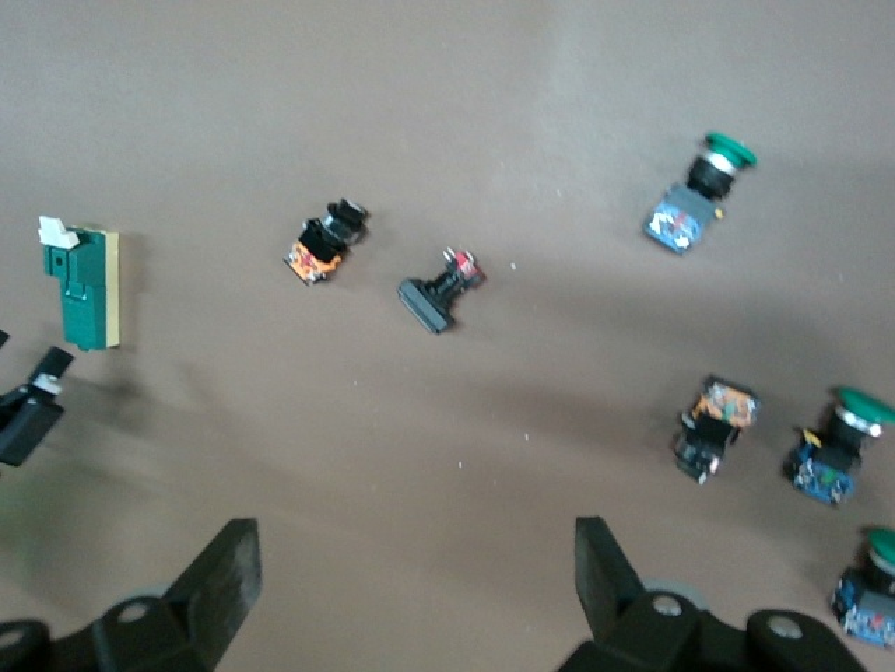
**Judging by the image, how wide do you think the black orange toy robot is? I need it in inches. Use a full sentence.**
For the black orange toy robot, the width is 1.6 inches.

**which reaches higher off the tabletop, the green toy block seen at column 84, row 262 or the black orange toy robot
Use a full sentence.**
The one that's taller is the green toy block.

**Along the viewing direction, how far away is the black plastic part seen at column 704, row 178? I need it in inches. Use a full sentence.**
The z-distance from the camera to the black plastic part seen at column 704, row 178 is 14.2 inches.

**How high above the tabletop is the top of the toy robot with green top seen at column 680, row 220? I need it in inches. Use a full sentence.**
The top of the toy robot with green top seen at column 680, row 220 is 1.1 inches above the tabletop.

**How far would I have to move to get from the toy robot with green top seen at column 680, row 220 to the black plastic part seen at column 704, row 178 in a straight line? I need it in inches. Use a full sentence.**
distance from the toy robot with green top seen at column 680, row 220 to the black plastic part seen at column 704, row 178 is roughly 1.2 inches

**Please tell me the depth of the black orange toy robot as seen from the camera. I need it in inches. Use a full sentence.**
The range from the camera to the black orange toy robot is 17.8 inches.

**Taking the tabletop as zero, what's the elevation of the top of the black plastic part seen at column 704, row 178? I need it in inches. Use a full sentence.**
Measured up from the tabletop, the highest point of the black plastic part seen at column 704, row 178 is at 1.1 inches.

